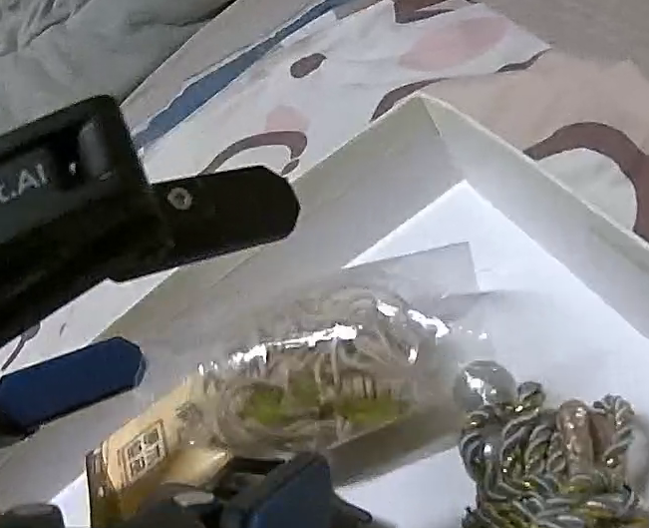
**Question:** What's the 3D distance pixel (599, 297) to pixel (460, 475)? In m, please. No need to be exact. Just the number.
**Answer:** 0.08

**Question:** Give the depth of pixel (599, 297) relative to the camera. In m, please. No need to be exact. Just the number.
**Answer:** 0.25

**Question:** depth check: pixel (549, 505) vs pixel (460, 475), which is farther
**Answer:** pixel (460, 475)

